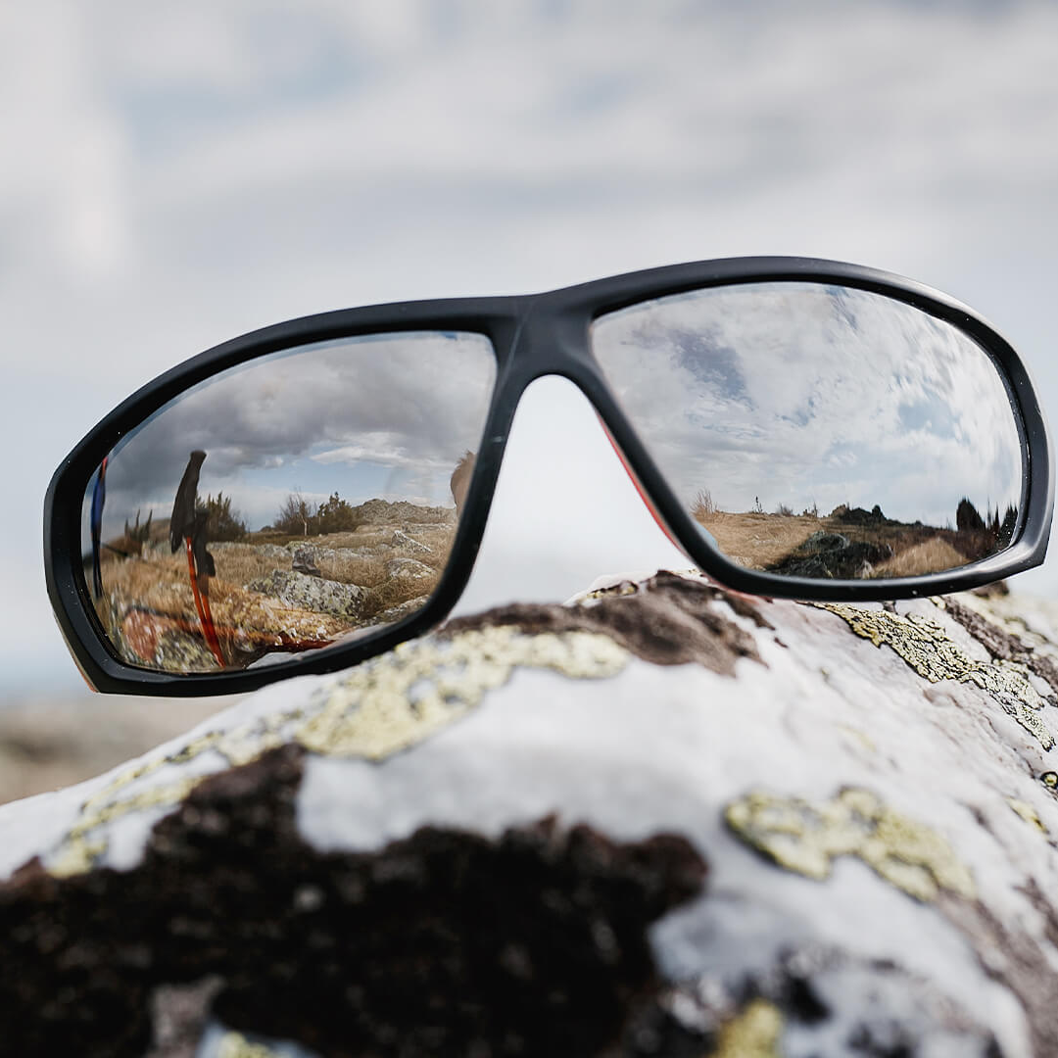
What is the real-world size of the mirrored lens @ [821, 429] at its longest? Reply in plain English. -> The maximum extent of the mirrored lens @ [821, 429] is roughly 6.3 centimeters.
Length of the straight line joining the sunglasses @ [416, 439] and the black sunglass frame @ [527, 360]? Reply in plain English. -> The Euclidean distance from the sunglasses @ [416, 439] to the black sunglass frame @ [527, 360] measures 1.9 centimeters.
From the camera, how far is the mirrored lens @ [821, 429]? Reply in plain English. -> The image puts the mirrored lens @ [821, 429] at a depth of 15.6 centimeters.
Compute the depth of the black sunglass frame in camera coordinates. Reply in plain English. -> The z-distance from the camera to the black sunglass frame is 15.1 centimeters.
